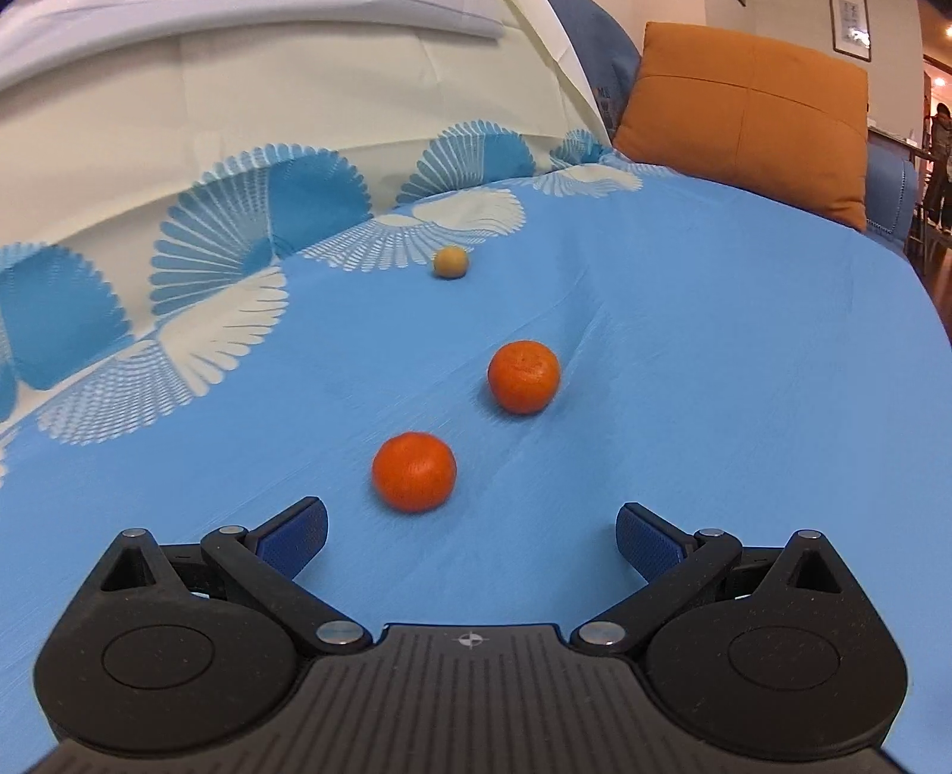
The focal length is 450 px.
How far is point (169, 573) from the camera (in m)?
0.065
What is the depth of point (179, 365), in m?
0.274
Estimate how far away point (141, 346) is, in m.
0.303
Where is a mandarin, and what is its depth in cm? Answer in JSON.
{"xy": [415, 472], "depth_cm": 17.0}
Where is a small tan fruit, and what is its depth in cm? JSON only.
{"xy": [451, 262], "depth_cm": 33.1}
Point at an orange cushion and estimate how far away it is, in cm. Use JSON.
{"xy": [744, 114], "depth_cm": 56.8}
